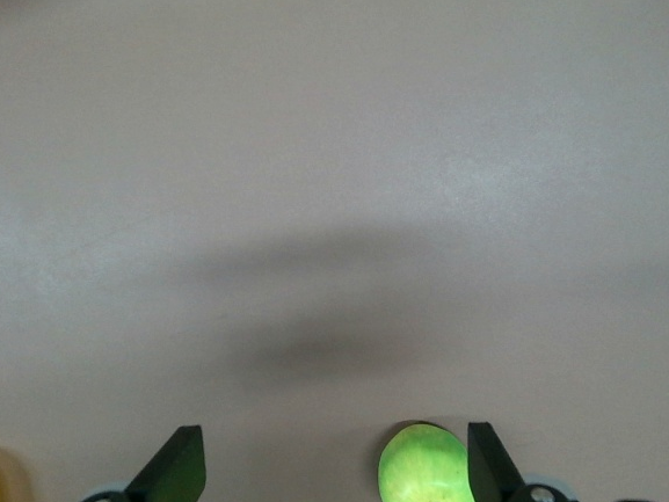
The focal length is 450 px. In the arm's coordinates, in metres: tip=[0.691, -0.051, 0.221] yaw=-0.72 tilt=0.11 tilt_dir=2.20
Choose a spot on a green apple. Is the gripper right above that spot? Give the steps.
Green apple: pixel (423, 466)
Where the gripper would land: (377, 313)
Gap right in the image ~ 0.038 m
Gap up in the image ~ -0.108 m
Image right, in the arm's axes = (cos(yaw), sin(yaw)) = (cos(-0.72), sin(-0.72)) = (0.752, -0.659)
Image up, in the arm's axes = (-sin(yaw), cos(yaw)) = (0.659, 0.752)
Move = gap right * image right + gap up * image up = 0.038 * (0.752, -0.659) + (-0.108) * (0.659, 0.752) = (-0.043, -0.106) m
Target = tip + move = (0.691, -0.051) + (-0.043, -0.106) = (0.648, -0.157) m
Distance to move = sqrt((-0.043)**2 + (-0.106)**2) = 0.114 m
Lined up (within 0.02 m)? 0.114 >= 0.02, so no
